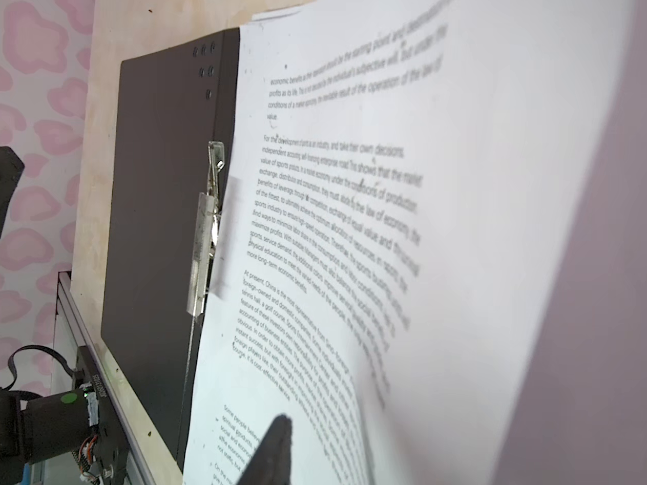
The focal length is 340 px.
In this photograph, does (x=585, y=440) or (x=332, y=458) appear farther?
(x=332, y=458)

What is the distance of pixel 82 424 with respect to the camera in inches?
16.06

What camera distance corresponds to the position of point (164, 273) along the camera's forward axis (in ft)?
0.986

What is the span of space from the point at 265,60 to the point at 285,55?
0.062 ft

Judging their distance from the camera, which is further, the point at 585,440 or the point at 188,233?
the point at 188,233

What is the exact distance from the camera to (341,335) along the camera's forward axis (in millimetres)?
152

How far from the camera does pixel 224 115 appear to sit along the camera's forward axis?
9.06 inches

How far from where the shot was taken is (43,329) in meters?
0.664

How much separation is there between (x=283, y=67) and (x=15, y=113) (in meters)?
0.583

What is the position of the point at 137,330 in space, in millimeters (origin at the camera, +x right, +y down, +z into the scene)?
(-181, 81, 349)

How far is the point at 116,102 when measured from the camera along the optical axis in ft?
1.381

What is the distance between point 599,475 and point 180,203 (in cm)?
28.2

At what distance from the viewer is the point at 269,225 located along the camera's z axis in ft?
0.628

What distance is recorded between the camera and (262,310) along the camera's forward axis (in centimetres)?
19.5

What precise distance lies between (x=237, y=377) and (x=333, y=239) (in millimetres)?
112

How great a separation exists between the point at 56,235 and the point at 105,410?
370 mm

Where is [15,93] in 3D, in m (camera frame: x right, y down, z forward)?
(-0.462, -0.211, 0.542)

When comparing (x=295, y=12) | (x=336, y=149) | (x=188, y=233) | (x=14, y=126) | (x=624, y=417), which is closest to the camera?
(x=624, y=417)

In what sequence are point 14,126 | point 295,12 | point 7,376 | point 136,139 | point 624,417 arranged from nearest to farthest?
1. point 624,417
2. point 295,12
3. point 136,139
4. point 14,126
5. point 7,376

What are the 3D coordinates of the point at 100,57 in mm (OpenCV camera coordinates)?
(-294, -230, 469)

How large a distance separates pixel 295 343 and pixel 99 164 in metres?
0.429

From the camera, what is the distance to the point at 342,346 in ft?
0.501

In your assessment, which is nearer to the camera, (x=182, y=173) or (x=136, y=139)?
(x=182, y=173)
